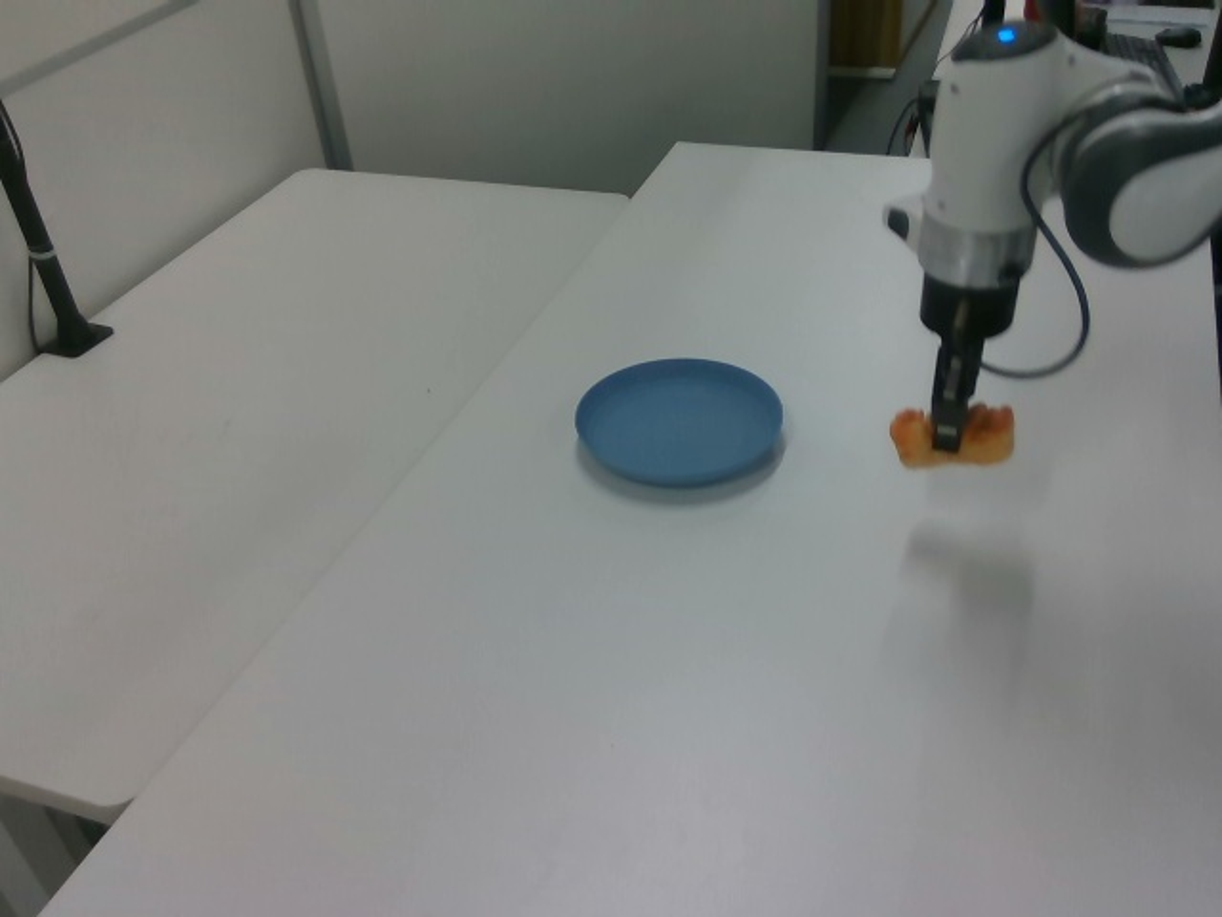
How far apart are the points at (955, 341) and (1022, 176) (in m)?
0.148
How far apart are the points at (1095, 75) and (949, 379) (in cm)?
25.1
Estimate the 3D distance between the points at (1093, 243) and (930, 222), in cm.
13.8
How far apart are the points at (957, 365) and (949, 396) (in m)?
0.028
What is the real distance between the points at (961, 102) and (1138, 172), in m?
0.136
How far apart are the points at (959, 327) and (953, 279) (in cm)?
4.6
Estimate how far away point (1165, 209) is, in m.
0.752
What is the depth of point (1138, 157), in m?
0.749
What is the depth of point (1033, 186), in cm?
86.0
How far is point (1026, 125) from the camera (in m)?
0.816
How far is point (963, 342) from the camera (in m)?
0.939
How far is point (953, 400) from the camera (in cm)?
94.4
